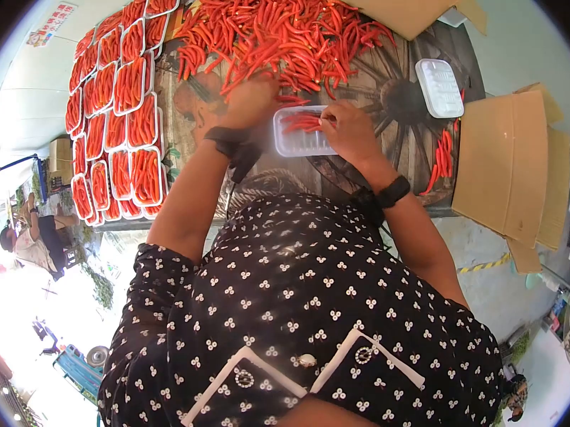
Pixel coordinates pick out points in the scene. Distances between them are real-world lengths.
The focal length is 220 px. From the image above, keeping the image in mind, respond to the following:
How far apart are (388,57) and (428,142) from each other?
206mm

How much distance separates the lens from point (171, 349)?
11.8cm

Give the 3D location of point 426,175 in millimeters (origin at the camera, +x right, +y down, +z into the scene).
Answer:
(310, -89, 405)

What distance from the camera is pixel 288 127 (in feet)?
1.302

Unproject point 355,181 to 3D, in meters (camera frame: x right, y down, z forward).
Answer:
(0.145, -0.067, 0.437)

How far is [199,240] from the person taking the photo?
267 millimetres

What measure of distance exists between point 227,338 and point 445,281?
260mm

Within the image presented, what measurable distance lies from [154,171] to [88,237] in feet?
5.674

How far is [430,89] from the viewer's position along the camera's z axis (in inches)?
12.70

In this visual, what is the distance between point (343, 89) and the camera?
0.378m

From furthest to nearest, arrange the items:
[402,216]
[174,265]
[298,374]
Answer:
[402,216], [174,265], [298,374]

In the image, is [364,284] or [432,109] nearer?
[364,284]

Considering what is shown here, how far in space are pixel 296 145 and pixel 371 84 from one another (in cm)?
20.6

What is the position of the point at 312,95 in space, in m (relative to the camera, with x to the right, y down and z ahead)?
(0.054, -0.233, 0.385)

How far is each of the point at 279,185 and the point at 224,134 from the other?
0.185m

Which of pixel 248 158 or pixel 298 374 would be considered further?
pixel 248 158

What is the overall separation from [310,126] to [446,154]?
0.309 meters

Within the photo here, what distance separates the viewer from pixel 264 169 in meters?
0.435

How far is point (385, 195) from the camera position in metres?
0.308

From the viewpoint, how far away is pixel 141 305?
16.0cm

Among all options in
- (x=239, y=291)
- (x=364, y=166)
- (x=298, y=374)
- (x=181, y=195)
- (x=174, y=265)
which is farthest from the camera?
(x=364, y=166)

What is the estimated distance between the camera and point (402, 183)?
29.9cm
